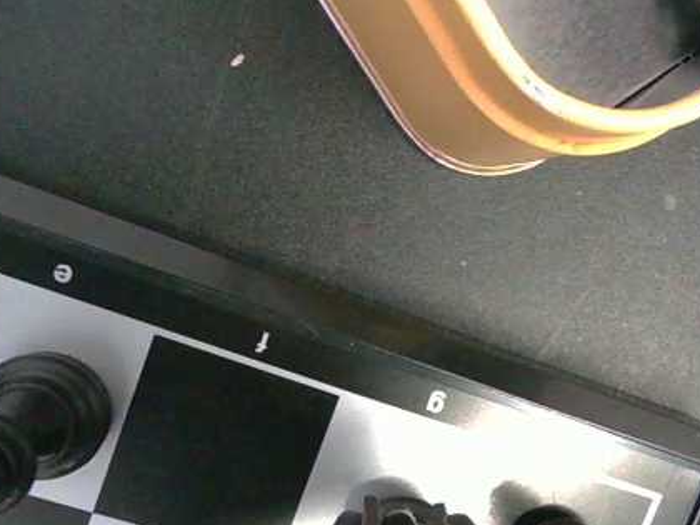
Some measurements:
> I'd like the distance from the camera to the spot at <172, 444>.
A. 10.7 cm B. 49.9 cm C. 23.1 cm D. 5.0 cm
A.
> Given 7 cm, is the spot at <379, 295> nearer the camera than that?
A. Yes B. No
B.
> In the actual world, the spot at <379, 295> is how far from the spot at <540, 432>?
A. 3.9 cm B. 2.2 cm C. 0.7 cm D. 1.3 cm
A.
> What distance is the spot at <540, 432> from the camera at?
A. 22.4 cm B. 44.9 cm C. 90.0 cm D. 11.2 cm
D.
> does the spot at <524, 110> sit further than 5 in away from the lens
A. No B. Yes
A.
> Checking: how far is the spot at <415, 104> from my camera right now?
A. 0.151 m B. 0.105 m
B.
